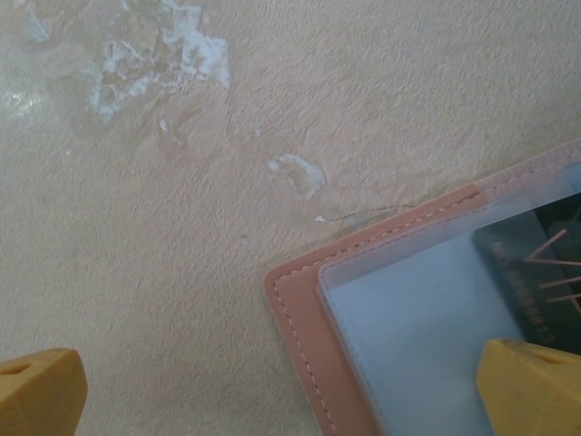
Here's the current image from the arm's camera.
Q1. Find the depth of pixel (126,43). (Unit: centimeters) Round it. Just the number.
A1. 11

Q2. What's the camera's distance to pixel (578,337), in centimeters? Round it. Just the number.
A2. 9

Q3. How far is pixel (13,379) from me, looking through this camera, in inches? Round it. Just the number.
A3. 3

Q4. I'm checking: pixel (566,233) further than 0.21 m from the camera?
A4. No.

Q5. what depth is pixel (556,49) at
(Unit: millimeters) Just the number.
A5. 100

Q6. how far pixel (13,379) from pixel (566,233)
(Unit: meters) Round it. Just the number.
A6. 0.12

